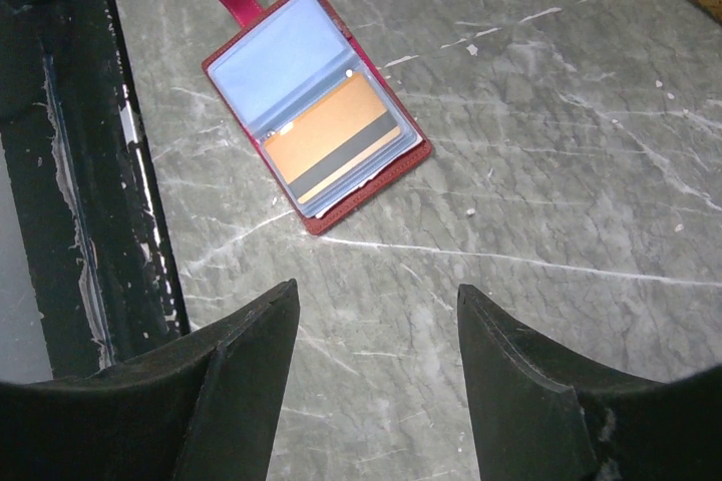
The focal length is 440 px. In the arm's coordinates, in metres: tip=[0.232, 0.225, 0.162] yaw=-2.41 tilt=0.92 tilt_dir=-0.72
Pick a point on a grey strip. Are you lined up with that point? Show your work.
Grey strip: pixel (382, 124)
Going straight down, the gripper lands at: (422, 275)
Offset right in the image ≈ -0.024 m
Offset up in the image ≈ 0.101 m
Image right, in the arm's axes = (cos(yaw), sin(yaw)) = (cos(-2.41), sin(-2.41)) = (-0.744, -0.668)
Image up, in the arm's axes = (-sin(yaw), cos(yaw)) = (0.668, -0.744)
Move = offset right × image right + offset up × image up = -0.024 × (-0.744, -0.668) + 0.101 × (0.668, -0.744) = (0.085, -0.059) m
New position = tip + move = (0.232, 0.225) + (0.085, -0.059) = (0.317, 0.166) m
Distance to move = √(0.085² + (-0.059)²) = 0.103 m
Lined up (within 0.02 m)? 0.103 ≥ 0.02, so no
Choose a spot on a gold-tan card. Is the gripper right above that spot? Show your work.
Gold-tan card: pixel (341, 130)
Going straight down, the gripper lands at: (422, 275)
Offset right in the image ≈ -0.053 m
Offset up in the image ≈ 0.098 m
Image right, in the arm's axes = (cos(yaw), sin(yaw)) = (cos(-2.41), sin(-2.41)) = (-0.744, -0.668)
Image up, in the arm's axes = (-sin(yaw), cos(yaw)) = (0.668, -0.744)
Move = offset right × image right + offset up × image up = -0.053 × (-0.744, -0.668) + 0.098 × (0.668, -0.744) = (0.105, -0.038) m
New position = tip + move = (0.232, 0.225) + (0.105, -0.038) = (0.337, 0.187) m
Distance to move = √(0.105² + (-0.038)²) = 0.112 m
Lined up (within 0.02 m)? 0.112 ≥ 0.02, so no
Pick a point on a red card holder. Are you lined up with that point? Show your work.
Red card holder: pixel (358, 195)
Going straight down, the gripper lands at: (422, 275)
Offset right in the image ≈ -0.043 m
Offset up in the image ≈ 0.054 m
Image right, in the arm's axes = (cos(yaw), sin(yaw)) = (cos(-2.41), sin(-2.41)) = (-0.744, -0.668)
Image up, in the arm's axes = (-sin(yaw), cos(yaw)) = (0.668, -0.744)
Move = offset right × image right + offset up × image up = -0.043 × (-0.744, -0.668) + 0.054 × (0.668, -0.744) = (0.068, -0.011) m
New position = tip + move = (0.232, 0.225) + (0.068, -0.011) = (0.300, 0.214) m
Distance to move = √(0.068² + (-0.011)²) = 0.069 m
Lined up (within 0.02 m)? 0.069 ≥ 0.02, so no
